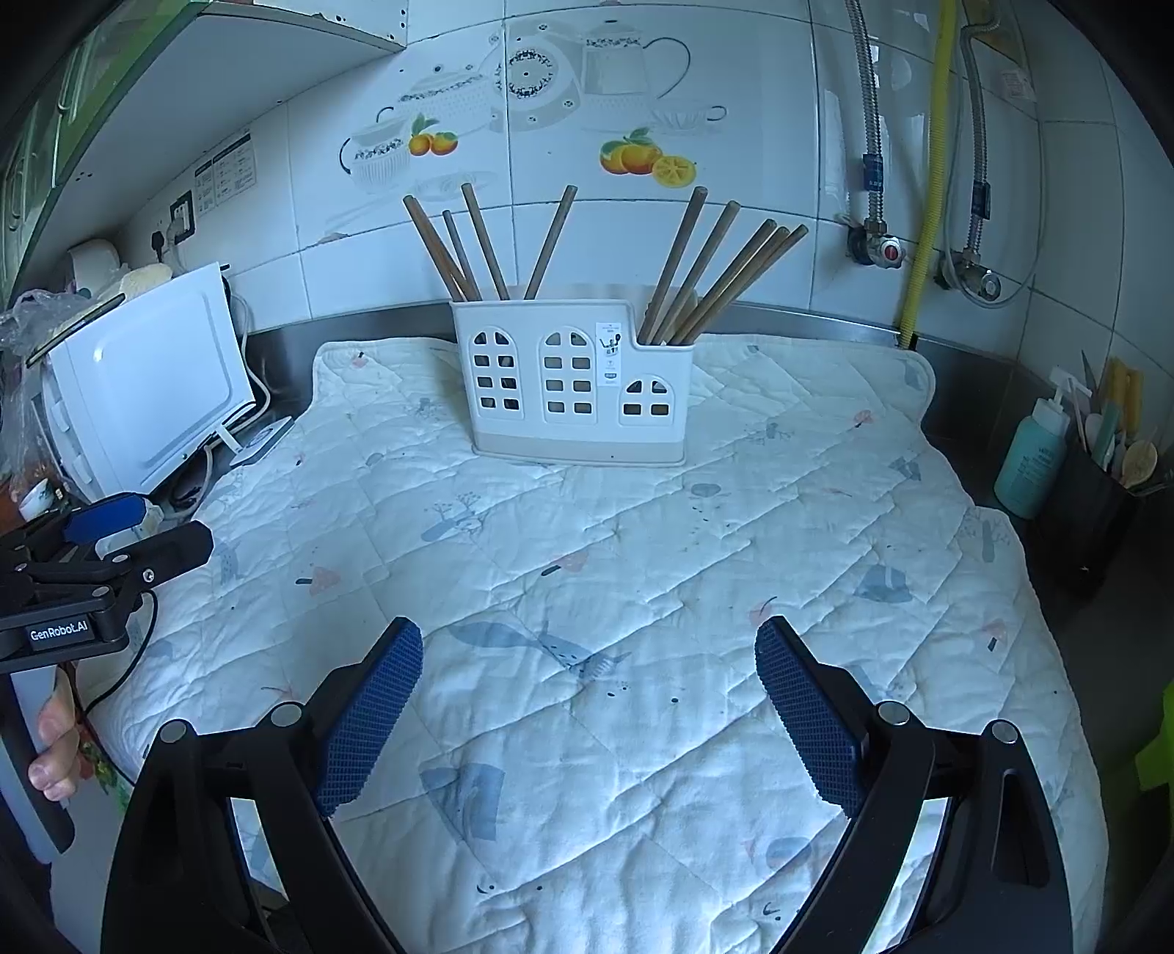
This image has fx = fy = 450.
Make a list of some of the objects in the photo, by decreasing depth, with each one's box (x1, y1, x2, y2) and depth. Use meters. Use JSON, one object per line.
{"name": "white plastic utensil holder", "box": [451, 286, 693, 465], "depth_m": 0.350}
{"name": "brown wooden chopstick", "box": [404, 195, 467, 302], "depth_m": 0.305}
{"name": "brown wooden chopstick", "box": [671, 225, 809, 346], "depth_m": 0.239}
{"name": "brown wooden chopstick", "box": [666, 219, 778, 342], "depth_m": 0.222}
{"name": "brown wooden chopstick", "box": [650, 201, 740, 344], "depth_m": 0.217}
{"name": "white quilted mat", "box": [97, 336, 1107, 954], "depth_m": 0.190}

